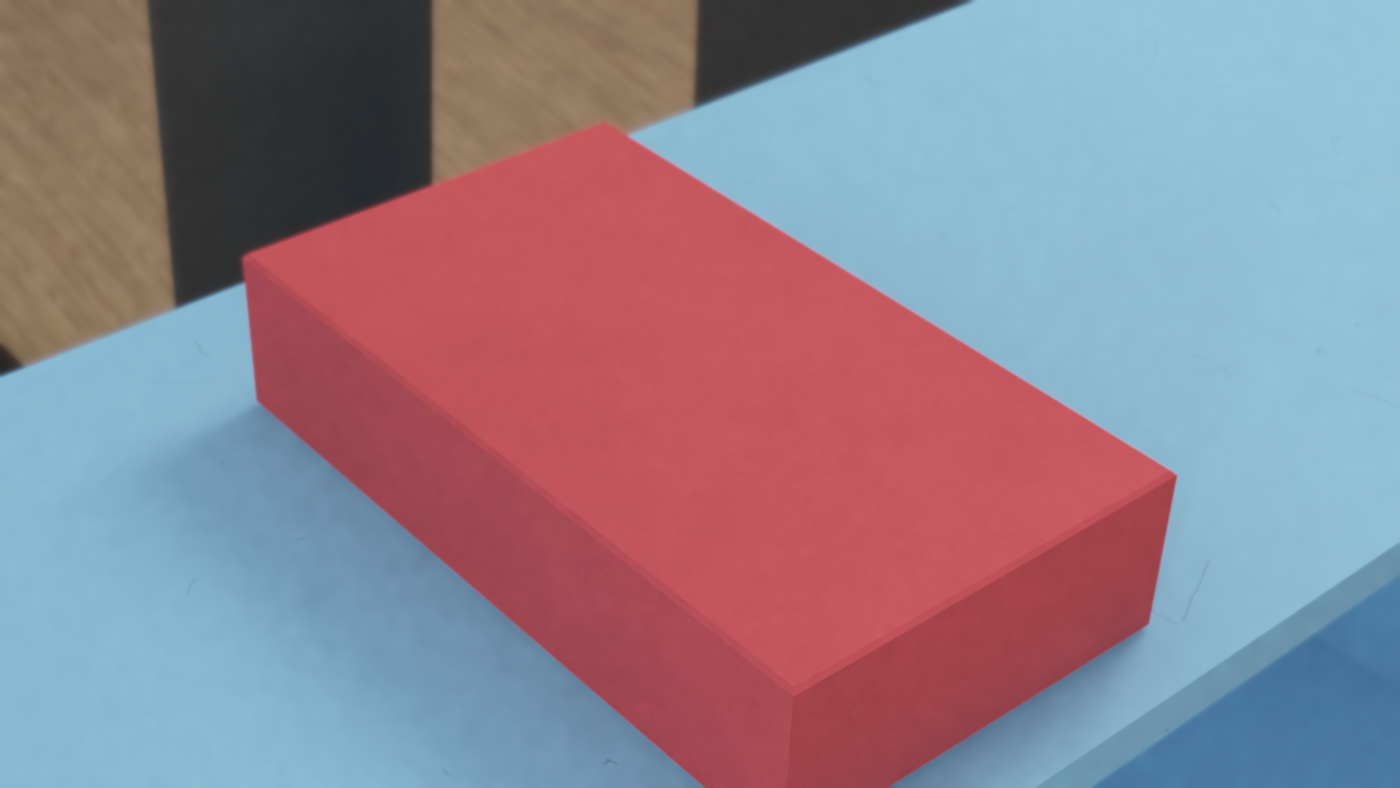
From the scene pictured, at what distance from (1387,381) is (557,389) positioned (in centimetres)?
16.8

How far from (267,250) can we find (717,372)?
86mm

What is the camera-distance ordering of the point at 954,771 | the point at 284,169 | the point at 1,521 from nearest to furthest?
the point at 954,771
the point at 1,521
the point at 284,169

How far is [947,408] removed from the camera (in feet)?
1.216

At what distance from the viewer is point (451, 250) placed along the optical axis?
405 millimetres

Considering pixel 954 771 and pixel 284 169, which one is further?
pixel 284 169

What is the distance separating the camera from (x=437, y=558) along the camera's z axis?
0.386 meters

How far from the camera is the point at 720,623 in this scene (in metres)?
0.326

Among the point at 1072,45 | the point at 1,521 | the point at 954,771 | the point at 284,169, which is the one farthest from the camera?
the point at 284,169

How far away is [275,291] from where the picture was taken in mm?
397

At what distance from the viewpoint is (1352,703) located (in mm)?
673

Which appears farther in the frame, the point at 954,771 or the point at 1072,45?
the point at 1072,45

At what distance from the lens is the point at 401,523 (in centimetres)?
39.1

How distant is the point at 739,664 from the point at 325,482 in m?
0.109

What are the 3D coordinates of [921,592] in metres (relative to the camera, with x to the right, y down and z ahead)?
(0.032, 0.029, 0.333)

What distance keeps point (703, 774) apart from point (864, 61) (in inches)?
9.58

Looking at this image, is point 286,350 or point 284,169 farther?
point 284,169

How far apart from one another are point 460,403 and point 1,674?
0.273 feet

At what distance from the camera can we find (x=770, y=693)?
31.9cm

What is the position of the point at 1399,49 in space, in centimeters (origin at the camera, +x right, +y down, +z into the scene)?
(16.9, -8.3, 55.5)

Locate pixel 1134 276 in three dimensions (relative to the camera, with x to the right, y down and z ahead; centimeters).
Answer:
(8.8, -2.4, 46.7)

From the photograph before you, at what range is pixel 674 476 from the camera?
353mm

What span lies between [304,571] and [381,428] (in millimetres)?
27
